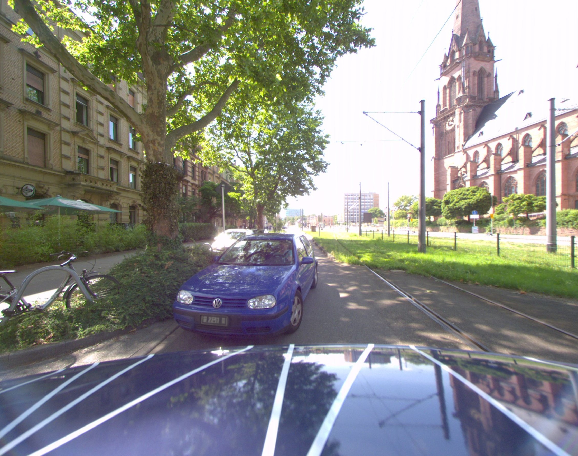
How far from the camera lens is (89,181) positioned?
54.6ft

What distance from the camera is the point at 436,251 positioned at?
1267 centimetres

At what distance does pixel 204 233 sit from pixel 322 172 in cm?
1352

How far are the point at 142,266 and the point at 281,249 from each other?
3141mm

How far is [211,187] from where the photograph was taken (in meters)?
29.0

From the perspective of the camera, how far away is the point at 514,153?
47161mm

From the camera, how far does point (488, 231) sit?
35354mm

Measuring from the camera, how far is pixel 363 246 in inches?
691

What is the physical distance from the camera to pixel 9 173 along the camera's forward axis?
42.2ft

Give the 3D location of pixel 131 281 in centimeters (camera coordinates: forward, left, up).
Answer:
(454, 302, -103)

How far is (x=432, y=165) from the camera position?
6788 centimetres

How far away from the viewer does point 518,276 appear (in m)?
6.79

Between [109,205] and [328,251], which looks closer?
[328,251]

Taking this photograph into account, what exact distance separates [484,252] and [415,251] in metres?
3.59

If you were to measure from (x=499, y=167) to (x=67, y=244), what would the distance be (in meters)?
64.6

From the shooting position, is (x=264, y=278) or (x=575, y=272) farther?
(x=575, y=272)

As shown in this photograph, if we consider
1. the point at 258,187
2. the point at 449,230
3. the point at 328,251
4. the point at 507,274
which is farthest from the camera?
the point at 449,230

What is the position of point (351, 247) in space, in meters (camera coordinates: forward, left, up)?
(16.50, -4.42, -1.37)

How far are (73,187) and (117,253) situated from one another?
6.92 metres

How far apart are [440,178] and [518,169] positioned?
2522cm

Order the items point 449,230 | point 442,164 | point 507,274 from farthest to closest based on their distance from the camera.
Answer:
point 442,164 → point 449,230 → point 507,274

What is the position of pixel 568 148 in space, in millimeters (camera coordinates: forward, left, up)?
(36765, -44847, 12695)

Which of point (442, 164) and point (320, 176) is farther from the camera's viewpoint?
point (442, 164)
